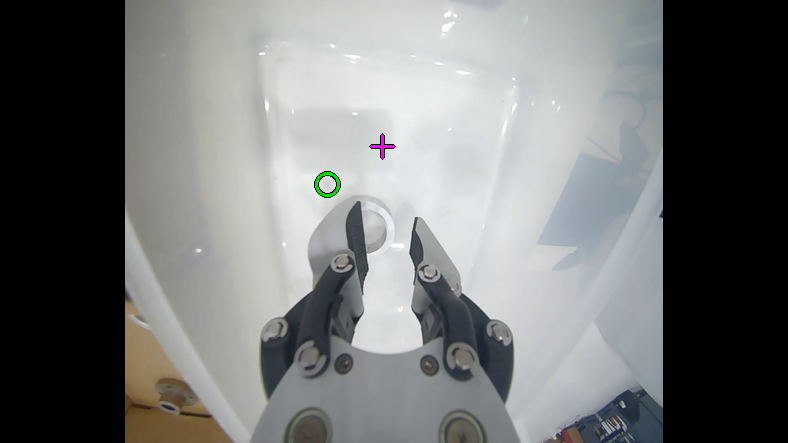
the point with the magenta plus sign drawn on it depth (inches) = 5.6
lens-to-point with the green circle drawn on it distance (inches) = 5.8
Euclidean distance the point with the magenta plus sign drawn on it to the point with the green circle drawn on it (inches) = 1.9
